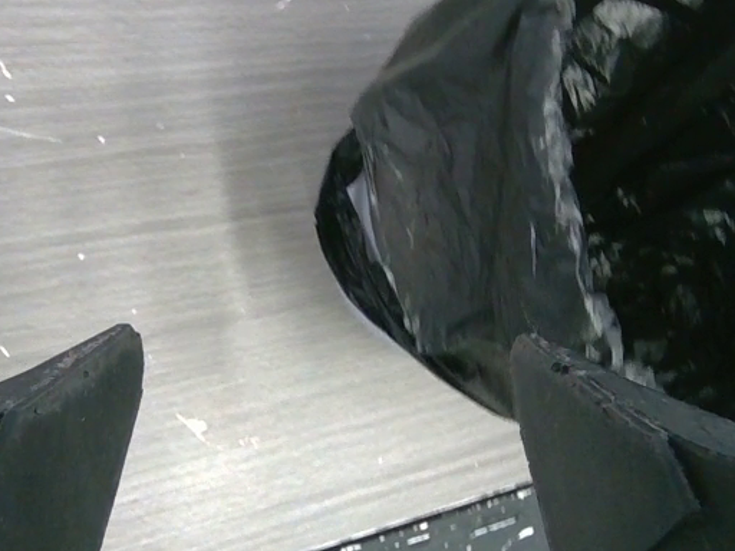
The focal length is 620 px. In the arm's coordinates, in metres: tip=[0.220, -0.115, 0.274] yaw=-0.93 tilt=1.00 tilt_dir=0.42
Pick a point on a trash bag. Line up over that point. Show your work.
Trash bag: pixel (633, 178)
Spot straight below the gripper: (198, 328)
Offset right in the image ≈ 0.238 m
Offset up in the image ≈ 0.090 m
Image right, in the arm's axes = (cos(yaw), sin(yaw)) = (cos(-0.93), sin(-0.93)) = (0.598, -0.802)
Image up, in the arm's axes = (-sin(yaw), cos(yaw)) = (0.802, 0.598)
Move = offset right × image right + offset up × image up = 0.238 × (0.598, -0.802) + 0.090 × (0.802, 0.598) = (0.215, -0.137) m
Target = tip + move = (0.220, -0.115) + (0.215, -0.137) = (0.435, -0.252) m
Length of the move = √(0.215² + (-0.137)²) = 0.255 m
Lined up to begin with (within 0.02 m)? 0.255 ≥ 0.02, so no
